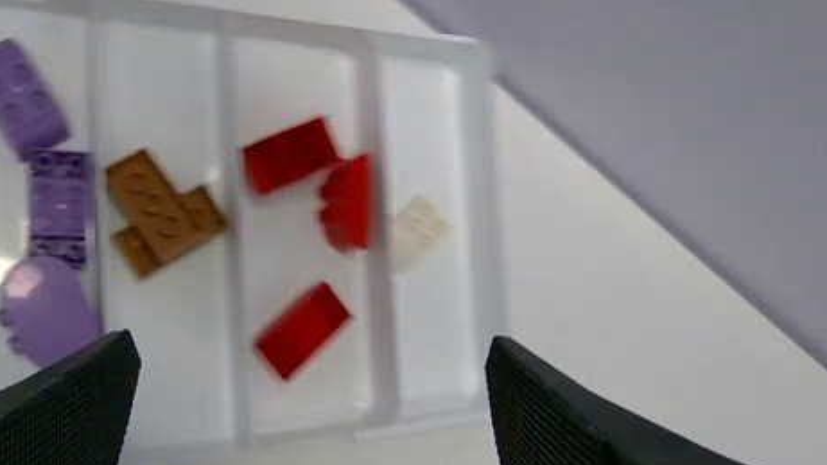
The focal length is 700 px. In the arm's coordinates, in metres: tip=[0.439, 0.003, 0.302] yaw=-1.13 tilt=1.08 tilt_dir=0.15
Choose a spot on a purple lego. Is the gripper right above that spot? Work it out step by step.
Purple lego: pixel (9, 87)
Where the gripper would land: (89, 343)
Gap right in the image ≈ -0.052 m
Gap up in the image ≈ 0.138 m
Image right, in the arm's axes = (cos(yaw), sin(yaw)) = (cos(-1.13), sin(-1.13)) = (0.427, -0.904)
Image up, in the arm's axes = (-sin(yaw), cos(yaw)) = (0.904, 0.427)
Move = gap right × image right + gap up × image up = -0.052 × (0.427, -0.904) + 0.138 × (0.904, 0.427) = (0.103, 0.106) m
Goal = tip + move = (0.439, 0.003) + (0.103, 0.106) = (0.542, 0.109) m
Length of the move = √(0.103² + 0.106²) = 0.148 m
Lined up (within 0.02 m)? 0.148 ≥ 0.02, so no
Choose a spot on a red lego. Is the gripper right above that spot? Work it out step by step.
Red lego: pixel (313, 318)
Where the gripper would land: (89, 343)
Gap right in the image ≈ 0.132 m
Gap up in the image ≈ 0.018 m
Image right, in the arm's axes = (cos(yaw), sin(yaw)) = (cos(-1.13), sin(-1.13)) = (0.427, -0.904)
Image up, in the arm's axes = (-sin(yaw), cos(yaw)) = (0.904, 0.427)
Move = gap right × image right + gap up × image up = 0.132 × (0.427, -0.904) + 0.018 × (0.904, 0.427) = (0.073, -0.112) m
Goal = tip + move = (0.439, 0.003) + (0.073, -0.112) = (0.512, -0.109) m
Length of the move = √(0.073² + (-0.112)²) = 0.134 m
Lined up (within 0.02 m)? 0.134 ≥ 0.02, so no
